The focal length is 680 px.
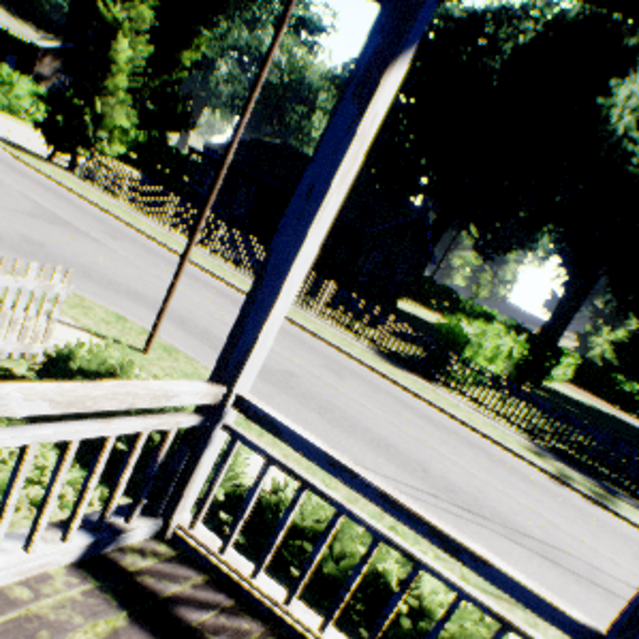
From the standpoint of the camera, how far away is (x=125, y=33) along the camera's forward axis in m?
29.3

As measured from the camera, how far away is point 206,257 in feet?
81.8

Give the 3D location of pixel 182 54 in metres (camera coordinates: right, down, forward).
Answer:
(-11.03, -20.14, 58.14)

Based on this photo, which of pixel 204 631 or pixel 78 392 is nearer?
pixel 78 392

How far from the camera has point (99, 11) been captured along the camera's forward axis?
93.8ft

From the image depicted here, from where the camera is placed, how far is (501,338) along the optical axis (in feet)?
85.0

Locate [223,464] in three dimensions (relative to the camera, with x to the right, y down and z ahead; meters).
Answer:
(-0.59, 0.89, 4.08)

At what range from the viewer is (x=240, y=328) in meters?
4.02

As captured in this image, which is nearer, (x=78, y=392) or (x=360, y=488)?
(x=78, y=392)

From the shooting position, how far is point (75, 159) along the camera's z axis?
3054 centimetres

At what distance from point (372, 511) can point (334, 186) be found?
6.09 meters

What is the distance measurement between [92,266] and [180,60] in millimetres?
47472

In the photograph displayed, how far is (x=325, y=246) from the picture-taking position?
115ft

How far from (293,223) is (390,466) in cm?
855

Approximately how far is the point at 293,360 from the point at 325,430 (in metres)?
4.35

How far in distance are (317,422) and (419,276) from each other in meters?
55.3

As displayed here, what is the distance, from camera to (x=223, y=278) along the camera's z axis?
22.2 meters

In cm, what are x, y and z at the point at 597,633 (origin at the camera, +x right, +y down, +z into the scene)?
(132, 149, 316)

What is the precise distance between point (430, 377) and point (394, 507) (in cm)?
1960

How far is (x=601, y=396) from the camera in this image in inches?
2371
